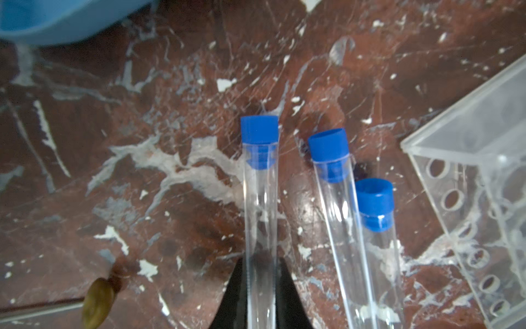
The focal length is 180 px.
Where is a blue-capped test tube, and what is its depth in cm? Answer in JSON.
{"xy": [375, 196], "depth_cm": 8.0}
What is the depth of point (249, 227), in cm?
9.3
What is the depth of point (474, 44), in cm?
8.3
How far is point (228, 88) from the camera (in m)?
0.081
